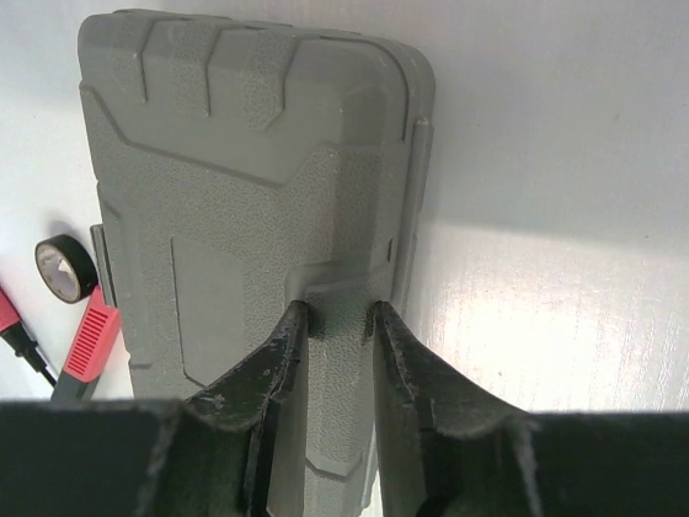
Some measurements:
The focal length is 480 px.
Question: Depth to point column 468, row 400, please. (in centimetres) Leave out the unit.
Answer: 7.6

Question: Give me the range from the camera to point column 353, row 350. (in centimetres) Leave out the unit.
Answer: 15.3

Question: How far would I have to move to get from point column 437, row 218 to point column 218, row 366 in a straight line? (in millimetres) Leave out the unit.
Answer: 101

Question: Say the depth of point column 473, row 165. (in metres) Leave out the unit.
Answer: 0.155

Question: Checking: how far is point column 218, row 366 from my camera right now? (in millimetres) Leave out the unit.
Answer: 187

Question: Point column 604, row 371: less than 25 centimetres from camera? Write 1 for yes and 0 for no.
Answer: 1

